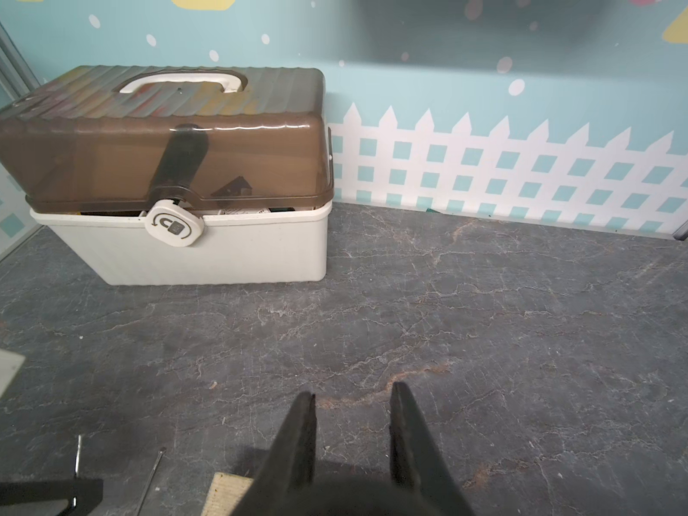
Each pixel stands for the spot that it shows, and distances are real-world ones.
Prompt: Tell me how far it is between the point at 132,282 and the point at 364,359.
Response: Close to 33.2 cm.

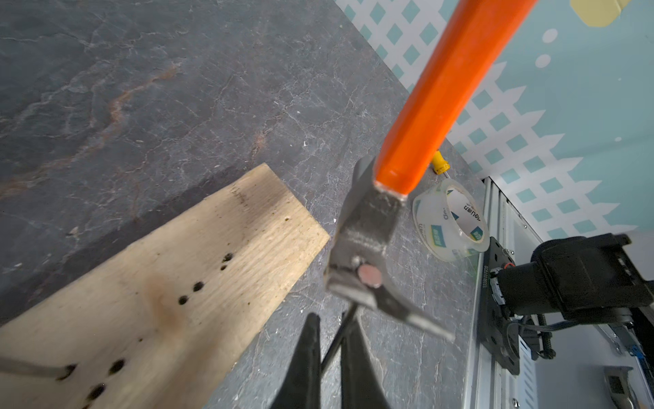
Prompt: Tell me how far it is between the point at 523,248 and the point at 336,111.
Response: Close to 47.8 cm.

